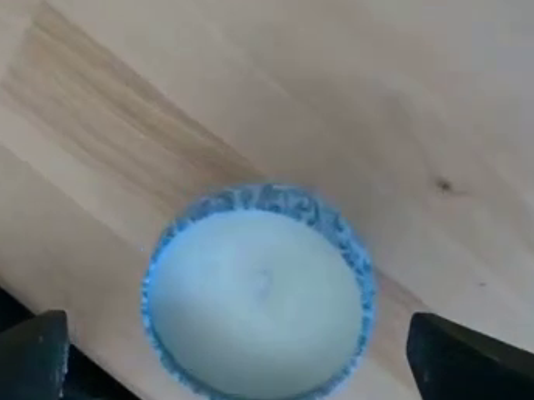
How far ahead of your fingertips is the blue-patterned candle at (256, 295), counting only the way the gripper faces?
2.3 cm

